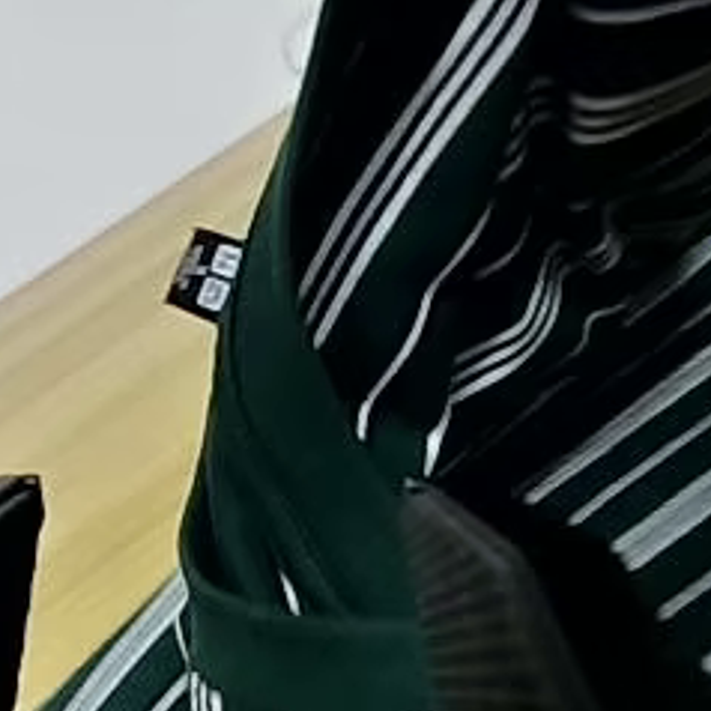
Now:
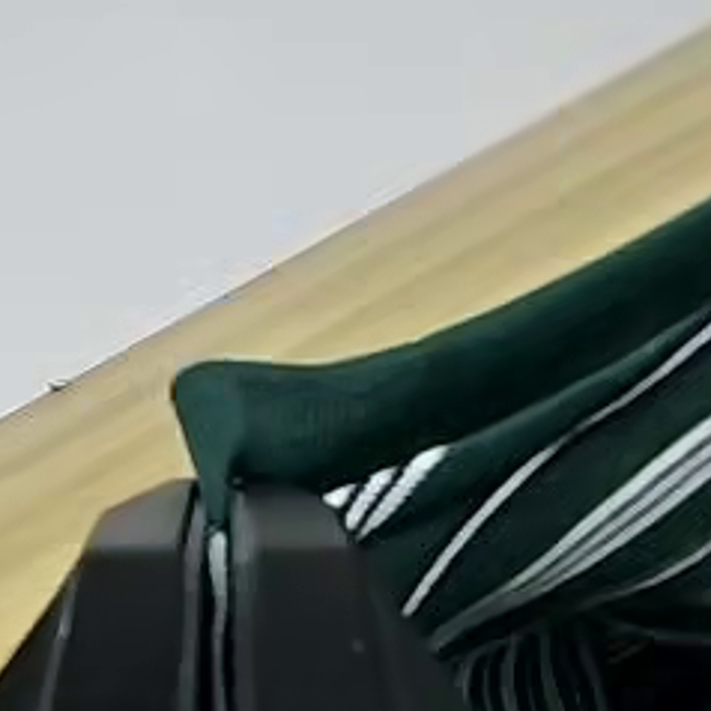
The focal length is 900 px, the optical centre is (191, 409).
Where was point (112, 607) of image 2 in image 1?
on the gripper
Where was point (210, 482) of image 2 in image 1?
on the gripper
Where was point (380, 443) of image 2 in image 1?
on the gripper
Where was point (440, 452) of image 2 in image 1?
moved
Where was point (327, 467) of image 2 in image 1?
on the gripper
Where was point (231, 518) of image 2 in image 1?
on the gripper
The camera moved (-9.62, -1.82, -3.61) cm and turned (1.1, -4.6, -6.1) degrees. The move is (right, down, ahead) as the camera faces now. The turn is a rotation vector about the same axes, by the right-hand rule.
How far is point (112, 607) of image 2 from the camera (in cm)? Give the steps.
Same point in image 1: it moves with the camera, so can't triangulate
Depth ≈ 6.9 cm
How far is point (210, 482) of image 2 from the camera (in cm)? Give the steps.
Same point in image 1: it moves with the camera, so can't triangulate
Depth ≈ 9.0 cm
